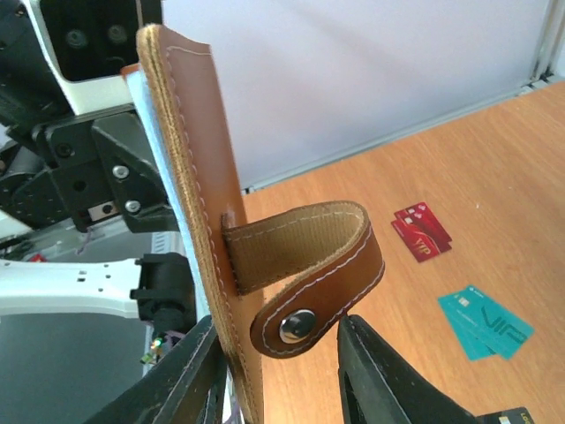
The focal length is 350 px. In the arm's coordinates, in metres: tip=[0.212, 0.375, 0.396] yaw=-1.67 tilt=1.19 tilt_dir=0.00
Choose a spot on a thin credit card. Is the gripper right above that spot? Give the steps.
Thin credit card: at (487, 320)
Going straight down, the gripper lands at: (282, 332)
Offset right in the image ~ 0.168 m
Offset up in the image ~ 0.144 m
Image right, in the arm's axes = (cos(yaw), sin(yaw)) = (cos(-1.67), sin(-1.67)) = (-0.099, -0.995)
Image up, in the arm's axes = (-sin(yaw), cos(yaw)) = (0.995, -0.099)
Move = offset right * image right + offset up * image up = 0.168 * (-0.099, -0.995) + 0.144 * (0.995, -0.099) = (0.127, -0.181) m
Target = tip + move = (0.212, 0.375) + (0.127, -0.181) = (0.339, 0.194) m
Length of the move = sqrt(0.127**2 + (-0.181)**2) = 0.221 m
Lined up (within 0.02 m)? 0.221 >= 0.02, so no
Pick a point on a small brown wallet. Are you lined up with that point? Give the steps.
Small brown wallet: at (322, 243)
Going straight down, the gripper lands at: (282, 332)
Offset right in the image ~ 0.015 m
Offset up in the image ~ 0.021 m
Image right, in the arm's axes = (cos(yaw), sin(yaw)) = (cos(-1.67), sin(-1.67)) = (-0.099, -0.995)
Image up, in the arm's axes = (-sin(yaw), cos(yaw)) = (0.995, -0.099)
Move = offset right * image right + offset up * image up = 0.015 * (-0.099, -0.995) + 0.021 * (0.995, -0.099) = (0.019, -0.017) m
Target = tip + move = (0.212, 0.375) + (0.019, -0.017) = (0.231, 0.358) m
Length of the move = sqrt(0.019**2 + (-0.017)**2) = 0.025 m
Lined up (within 0.02 m)? 0.025 >= 0.02, so no
